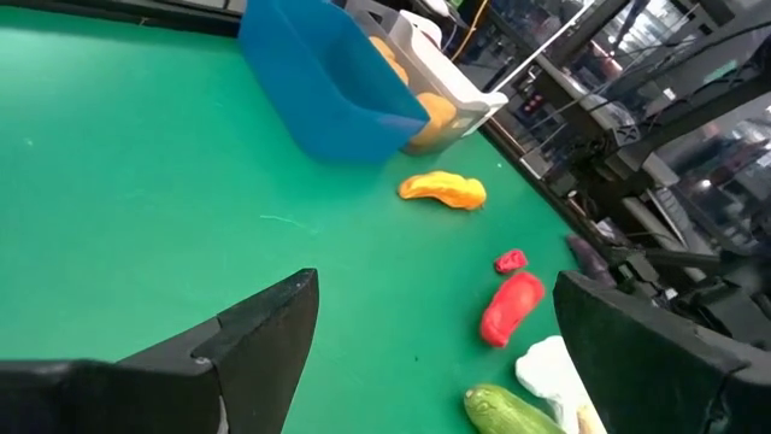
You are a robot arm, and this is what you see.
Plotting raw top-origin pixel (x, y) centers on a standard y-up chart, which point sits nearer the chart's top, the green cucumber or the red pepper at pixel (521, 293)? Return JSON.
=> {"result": "the green cucumber"}
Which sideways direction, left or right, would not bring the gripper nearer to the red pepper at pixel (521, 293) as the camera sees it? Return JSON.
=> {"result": "left"}
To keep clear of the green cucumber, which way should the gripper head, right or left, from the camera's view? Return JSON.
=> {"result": "left"}
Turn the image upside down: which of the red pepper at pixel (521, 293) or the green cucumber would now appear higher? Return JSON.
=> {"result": "the green cucumber"}
